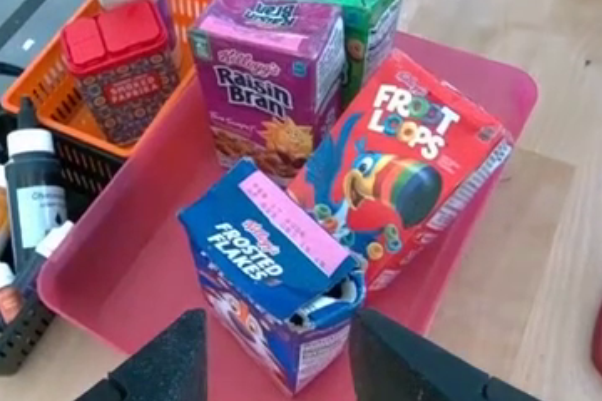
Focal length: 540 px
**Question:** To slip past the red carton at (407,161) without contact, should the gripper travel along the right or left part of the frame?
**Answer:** left

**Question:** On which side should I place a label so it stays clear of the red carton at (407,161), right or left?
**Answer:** left

